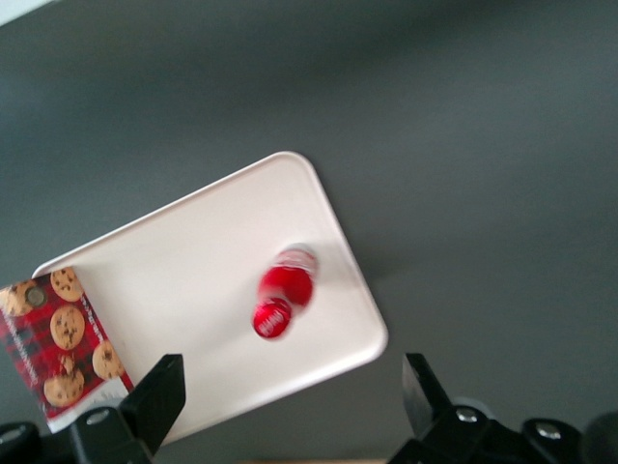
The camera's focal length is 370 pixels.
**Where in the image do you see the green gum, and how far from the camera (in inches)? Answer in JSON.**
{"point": null, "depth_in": null}

**Give me the range from the camera to the bottle. I need it in inches. Answer in JSON.**
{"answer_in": 12.3}

**Find the tray. Give the pixel, then the depth in inches. Answer in JSON.**
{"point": [174, 262], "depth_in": 17.6}

